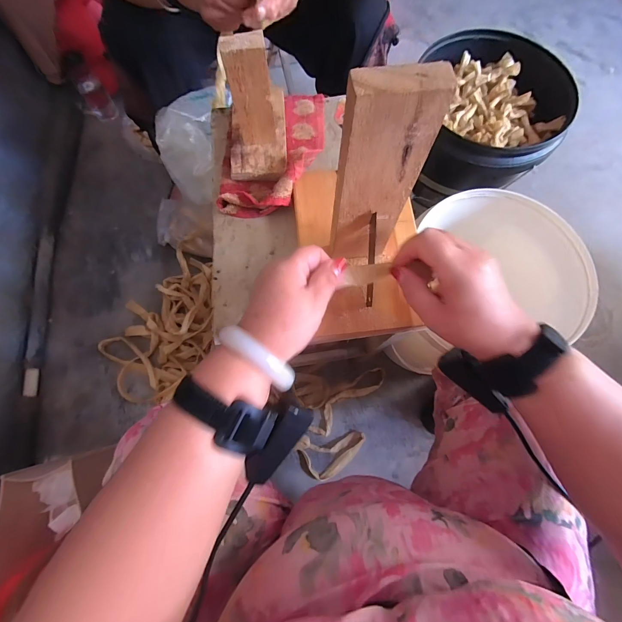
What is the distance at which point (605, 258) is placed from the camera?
88.2cm

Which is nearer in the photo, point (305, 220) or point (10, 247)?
point (305, 220)

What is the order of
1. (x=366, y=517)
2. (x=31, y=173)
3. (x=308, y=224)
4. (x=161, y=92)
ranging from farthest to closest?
(x=31, y=173) → (x=161, y=92) → (x=308, y=224) → (x=366, y=517)

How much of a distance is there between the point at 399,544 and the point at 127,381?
757 mm

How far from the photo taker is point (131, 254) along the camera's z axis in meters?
0.89

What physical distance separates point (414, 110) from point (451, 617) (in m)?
0.29

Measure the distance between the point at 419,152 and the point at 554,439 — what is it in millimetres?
249

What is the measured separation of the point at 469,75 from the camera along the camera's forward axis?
0.63 metres

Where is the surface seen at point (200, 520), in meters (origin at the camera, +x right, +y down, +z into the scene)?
(-0.072, 0.138, 0.204)

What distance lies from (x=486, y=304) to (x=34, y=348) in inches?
40.78

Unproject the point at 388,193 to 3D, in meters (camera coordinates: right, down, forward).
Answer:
(0.063, -0.094, 0.250)

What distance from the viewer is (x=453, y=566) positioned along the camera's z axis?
0.797ft

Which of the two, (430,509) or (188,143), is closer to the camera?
(430,509)

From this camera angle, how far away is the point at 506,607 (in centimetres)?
17.3

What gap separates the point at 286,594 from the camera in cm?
24.2

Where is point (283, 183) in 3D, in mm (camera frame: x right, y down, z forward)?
(-33, -151, 366)

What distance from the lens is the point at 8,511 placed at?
51.4 cm

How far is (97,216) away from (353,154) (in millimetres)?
992

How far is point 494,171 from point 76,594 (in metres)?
0.79

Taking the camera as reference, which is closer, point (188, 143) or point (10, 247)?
point (188, 143)

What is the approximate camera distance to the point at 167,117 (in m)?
0.57

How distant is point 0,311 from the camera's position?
759mm

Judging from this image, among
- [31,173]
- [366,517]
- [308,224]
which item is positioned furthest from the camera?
[31,173]
